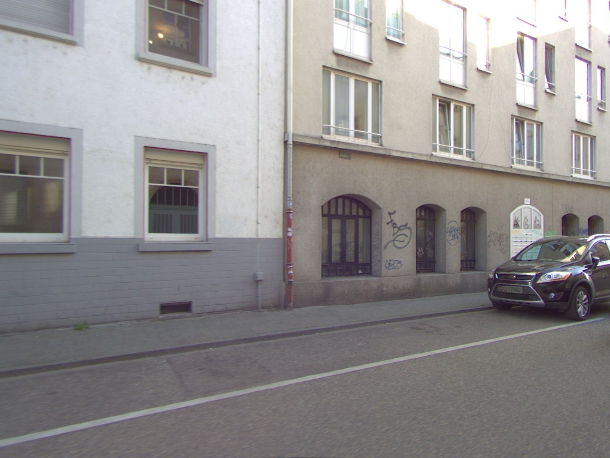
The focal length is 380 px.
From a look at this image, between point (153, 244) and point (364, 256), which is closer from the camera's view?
point (153, 244)

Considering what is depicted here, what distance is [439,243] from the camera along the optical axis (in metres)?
10.3

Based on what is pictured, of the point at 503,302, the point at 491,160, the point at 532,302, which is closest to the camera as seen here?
the point at 532,302

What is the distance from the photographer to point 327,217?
8857 mm

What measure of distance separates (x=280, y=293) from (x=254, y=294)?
25.3 inches

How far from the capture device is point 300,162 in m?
8.15

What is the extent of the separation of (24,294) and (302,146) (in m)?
5.52

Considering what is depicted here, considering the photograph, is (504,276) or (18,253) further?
(504,276)

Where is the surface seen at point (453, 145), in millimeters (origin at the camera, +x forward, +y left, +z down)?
(10417, -4121, -2207)

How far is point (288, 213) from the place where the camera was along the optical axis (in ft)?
25.7

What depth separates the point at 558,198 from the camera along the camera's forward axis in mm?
13011

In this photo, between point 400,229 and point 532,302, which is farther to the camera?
point 400,229

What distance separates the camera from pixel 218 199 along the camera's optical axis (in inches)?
283

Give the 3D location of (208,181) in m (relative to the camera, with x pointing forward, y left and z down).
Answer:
(7.10, 1.83, -0.87)

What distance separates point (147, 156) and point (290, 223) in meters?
3.03

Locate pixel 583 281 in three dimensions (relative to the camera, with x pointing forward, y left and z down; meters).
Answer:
(7.74, -5.75, 1.03)

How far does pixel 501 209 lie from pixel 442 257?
113 inches

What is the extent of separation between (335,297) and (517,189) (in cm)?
745

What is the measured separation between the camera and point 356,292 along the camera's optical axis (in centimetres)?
873

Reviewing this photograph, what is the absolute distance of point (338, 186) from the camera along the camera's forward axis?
860 cm

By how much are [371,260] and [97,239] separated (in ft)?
19.7

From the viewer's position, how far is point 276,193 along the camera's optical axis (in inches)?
308

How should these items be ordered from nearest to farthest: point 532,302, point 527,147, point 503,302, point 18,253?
point 18,253, point 532,302, point 503,302, point 527,147
